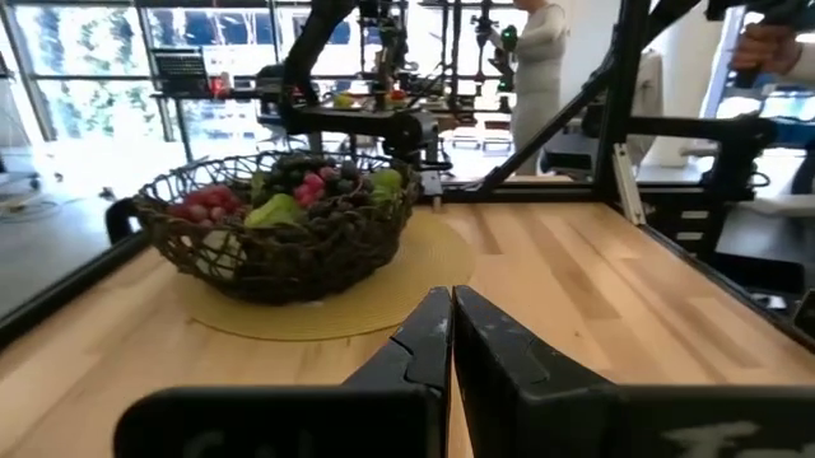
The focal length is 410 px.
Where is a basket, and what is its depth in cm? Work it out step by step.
Location: (282, 265)
Endpoints: (149, 235), (407, 221)
Apparent span = sqrt((407 - 149)^2 + (235 - 221)^2) = 258 px
Physical span ≈ 25.4 cm
Depth = focal length * physical span / apparent span = 410 * 25.4 / 258 = 40.4 cm
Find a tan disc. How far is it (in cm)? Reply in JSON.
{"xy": [434, 261], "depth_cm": 52.8}
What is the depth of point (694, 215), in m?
0.79
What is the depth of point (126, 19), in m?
3.72
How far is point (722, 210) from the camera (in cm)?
79.0
